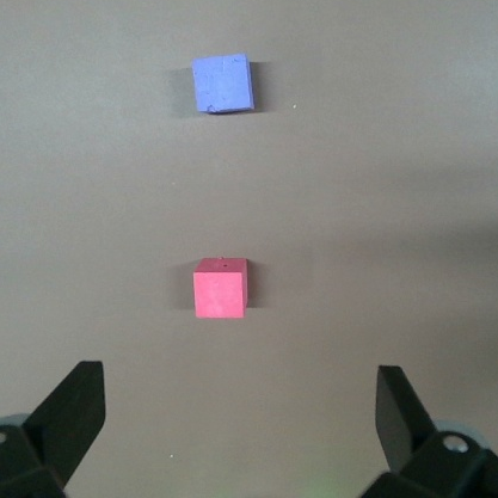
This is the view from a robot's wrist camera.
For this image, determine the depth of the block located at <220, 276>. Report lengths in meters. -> Around 0.563m.
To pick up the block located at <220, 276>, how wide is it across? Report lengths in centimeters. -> I'd put it at 6.5cm.
